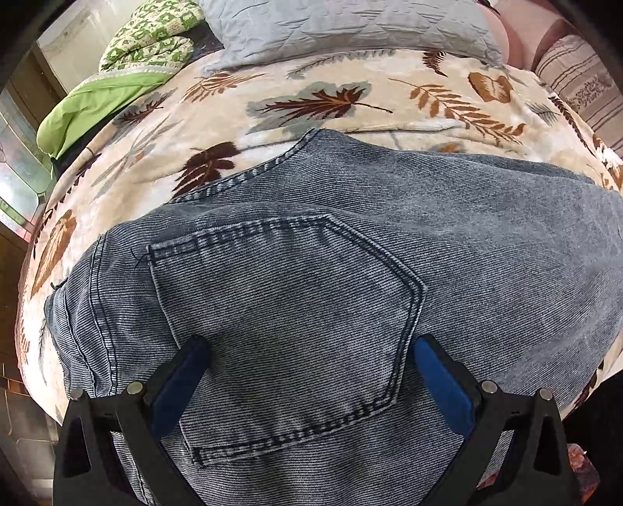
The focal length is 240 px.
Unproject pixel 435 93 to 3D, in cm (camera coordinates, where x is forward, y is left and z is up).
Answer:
(21.4, -16.0, 22.3)

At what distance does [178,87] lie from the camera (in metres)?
0.32

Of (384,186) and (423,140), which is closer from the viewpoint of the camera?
(384,186)

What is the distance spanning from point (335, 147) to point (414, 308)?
0.11 metres

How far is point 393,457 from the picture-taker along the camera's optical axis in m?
0.08

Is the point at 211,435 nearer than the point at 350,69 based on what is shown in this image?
Yes

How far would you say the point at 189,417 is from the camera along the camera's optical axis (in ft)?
0.28

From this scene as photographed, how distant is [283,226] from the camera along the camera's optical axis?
0.11 meters

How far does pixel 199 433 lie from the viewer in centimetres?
8.2

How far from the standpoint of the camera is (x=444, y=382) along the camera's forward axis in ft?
0.23

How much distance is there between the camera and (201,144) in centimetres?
20.5

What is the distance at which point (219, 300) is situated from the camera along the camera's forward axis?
4.11 inches

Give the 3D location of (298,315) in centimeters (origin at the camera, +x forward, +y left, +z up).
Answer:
(10.3, 0.5, -2.1)

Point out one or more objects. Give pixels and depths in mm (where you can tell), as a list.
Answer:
- grey pillow [350,23]
- leaf-print blanket [343,101]: 211 mm
- pants [447,233]: 113 mm

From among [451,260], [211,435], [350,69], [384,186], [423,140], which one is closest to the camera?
[211,435]

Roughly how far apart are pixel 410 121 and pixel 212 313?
0.757 feet

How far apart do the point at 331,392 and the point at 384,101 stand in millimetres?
270

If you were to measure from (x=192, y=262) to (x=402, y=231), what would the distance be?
104 mm
